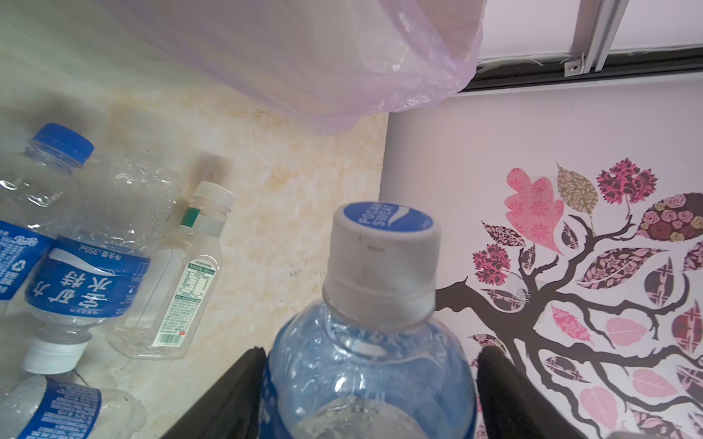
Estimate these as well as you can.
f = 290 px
Find the distance between the point at x=333, y=41 and the camera. (Unit: mm) Return JSON.

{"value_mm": 77}

Quick one: depth of the point at x=118, y=412? (Unit: mm) Return JSON.

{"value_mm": 264}

Find the distance between the point at x=141, y=161 and the camera. (Unit: mm) Return JSON.

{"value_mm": 293}

Camera-to-point at x=38, y=118 range? (Unit: mm) Return JSON.

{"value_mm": 235}

Of the point at x=453, y=114 and the point at x=149, y=337, which sits deeper in the scene? Return JSON.

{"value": "point at x=453, y=114"}

